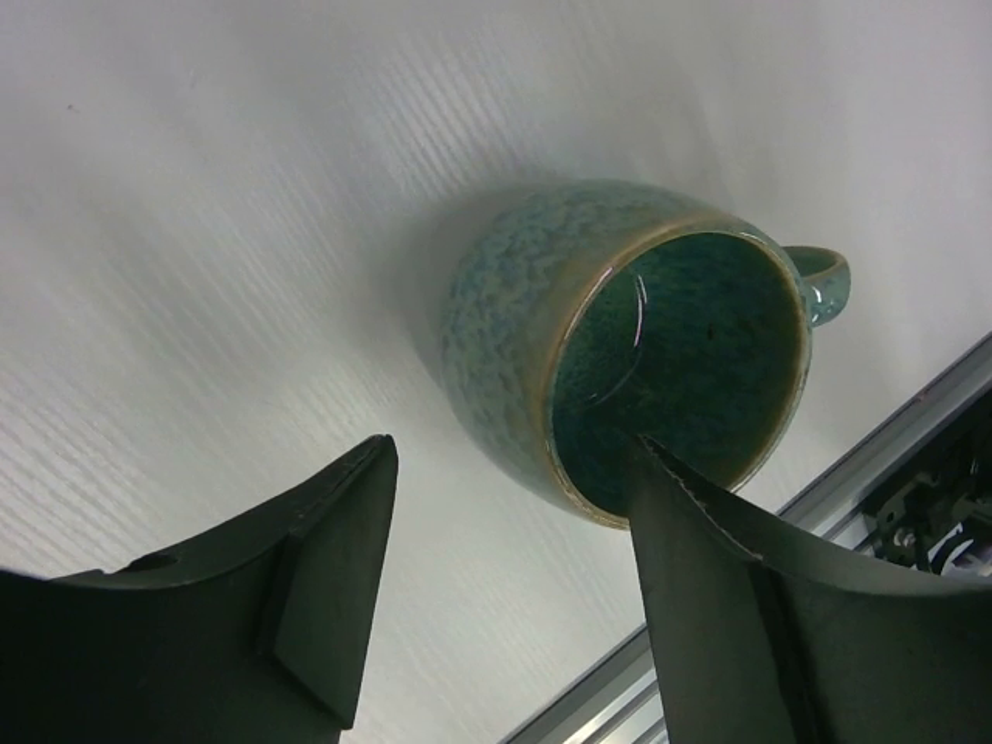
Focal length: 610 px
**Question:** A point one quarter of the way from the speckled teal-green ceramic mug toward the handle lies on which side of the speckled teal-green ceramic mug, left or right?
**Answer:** right

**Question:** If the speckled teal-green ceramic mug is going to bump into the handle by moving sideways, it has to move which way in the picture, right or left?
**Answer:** right

